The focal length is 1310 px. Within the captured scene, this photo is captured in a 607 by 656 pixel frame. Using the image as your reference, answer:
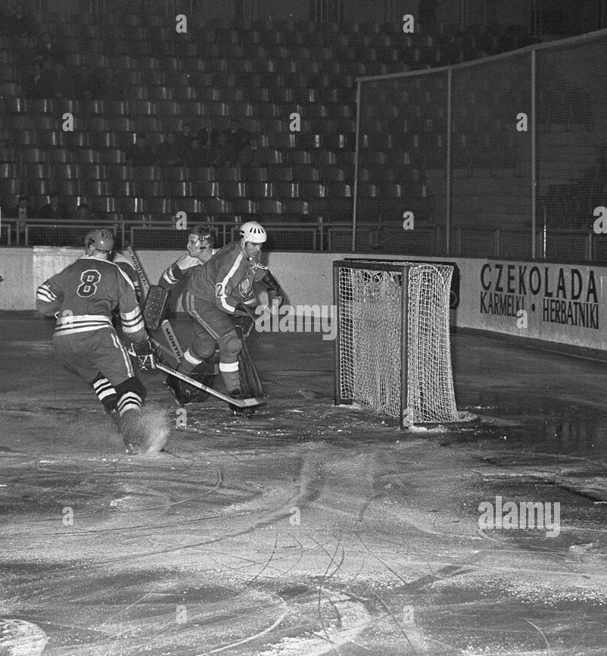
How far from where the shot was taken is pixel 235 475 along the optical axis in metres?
8.77

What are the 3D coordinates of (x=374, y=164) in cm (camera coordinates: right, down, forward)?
(146, -338, 2705)

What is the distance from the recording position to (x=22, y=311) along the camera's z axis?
23.1 metres

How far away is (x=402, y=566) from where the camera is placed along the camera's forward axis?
649 centimetres

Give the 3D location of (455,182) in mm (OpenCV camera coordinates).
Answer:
(2340, -2246, 20236)

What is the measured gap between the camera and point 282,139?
90.8ft

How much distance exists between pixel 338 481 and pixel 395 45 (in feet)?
74.6

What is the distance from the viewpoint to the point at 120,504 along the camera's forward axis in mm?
7860

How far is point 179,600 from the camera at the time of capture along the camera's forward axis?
19.3ft

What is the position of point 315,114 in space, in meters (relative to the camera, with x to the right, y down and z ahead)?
(0.25, -4.58, 28.21)

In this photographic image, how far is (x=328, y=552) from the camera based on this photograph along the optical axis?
6775 mm

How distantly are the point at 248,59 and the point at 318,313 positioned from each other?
934cm

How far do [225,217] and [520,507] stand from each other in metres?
17.9

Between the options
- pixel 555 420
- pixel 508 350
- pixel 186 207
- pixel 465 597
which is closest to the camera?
pixel 465 597

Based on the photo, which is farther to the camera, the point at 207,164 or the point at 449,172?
the point at 207,164

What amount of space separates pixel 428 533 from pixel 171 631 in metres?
2.16

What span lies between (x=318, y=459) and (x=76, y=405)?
3.37 m

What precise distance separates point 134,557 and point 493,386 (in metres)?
7.45

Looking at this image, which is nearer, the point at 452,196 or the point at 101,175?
the point at 452,196

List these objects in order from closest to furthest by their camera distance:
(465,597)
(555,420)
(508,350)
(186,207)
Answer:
(465,597), (555,420), (508,350), (186,207)

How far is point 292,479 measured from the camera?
8637 millimetres

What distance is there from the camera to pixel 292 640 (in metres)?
5.33

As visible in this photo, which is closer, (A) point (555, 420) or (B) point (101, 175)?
(A) point (555, 420)
